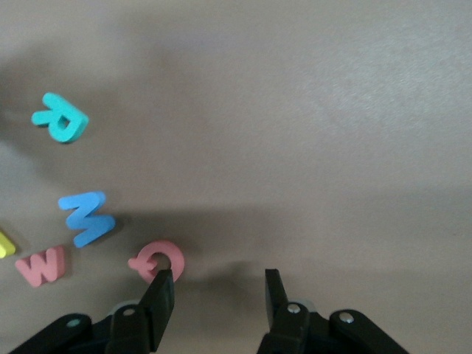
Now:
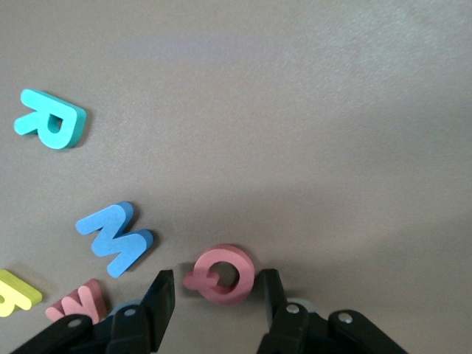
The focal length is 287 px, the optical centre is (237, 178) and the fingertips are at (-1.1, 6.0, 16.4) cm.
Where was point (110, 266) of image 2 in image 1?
[77, 238]
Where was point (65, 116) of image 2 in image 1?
[72, 118]
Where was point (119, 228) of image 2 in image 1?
[91, 210]
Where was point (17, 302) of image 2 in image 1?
out of view
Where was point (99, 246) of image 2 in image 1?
[72, 221]
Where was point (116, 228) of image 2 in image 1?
[89, 210]
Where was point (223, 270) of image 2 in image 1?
[160, 259]
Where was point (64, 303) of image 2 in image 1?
[32, 259]
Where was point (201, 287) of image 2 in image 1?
[141, 268]
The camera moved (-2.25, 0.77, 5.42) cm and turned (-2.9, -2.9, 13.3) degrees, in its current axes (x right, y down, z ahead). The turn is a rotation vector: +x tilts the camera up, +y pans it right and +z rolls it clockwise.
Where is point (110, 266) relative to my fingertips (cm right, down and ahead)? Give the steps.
Same point in image 1: (77, 238)
Lens distortion: small, but there's too little parallax to triangulate reliably
Depth by eye ≈ 15.9 cm
Right of the camera = (x − centre x) × depth ÷ focal length = (110 − 237) × 15.9 ÷ 287 = -7.0 cm
Down from the camera = (y − centre y) × depth ÷ focal length = (266 − 178) × 15.9 ÷ 287 = 4.9 cm
From the fingertips = (right, down, depth) − fingertips = (-7.0, 4.9, 15.9) − (-1.1, 6.0, 16.4) = (-5.9, -1.1, -0.5) cm
Would the fingertips close on that exact spot? no
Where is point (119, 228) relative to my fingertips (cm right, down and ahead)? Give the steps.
Same point in image 1: (91, 210)
Lens distortion: small
Corrected for the turn = (91, 210) rotated by (2.9, 2.9, -13.3) degrees = (119, 225)
Shift in y = 225 − 228 = -3 px, too small to triangulate
Depth by eye ≈ 15.5 cm
Right of the camera = (x − centre x) × depth ÷ focal length = (119 − 237) × 15.5 ÷ 287 = -6.4 cm
Down from the camera = (y − centre y) × depth ÷ focal length = (228 − 178) × 15.5 ÷ 287 = 2.7 cm
From the fingertips = (right, down, depth) − fingertips = (-6.4, 2.7, 15.5) − (-1.1, 6.0, 16.4) = (-5.3, -3.3, -0.9) cm
Would the fingertips close on that exact spot? no
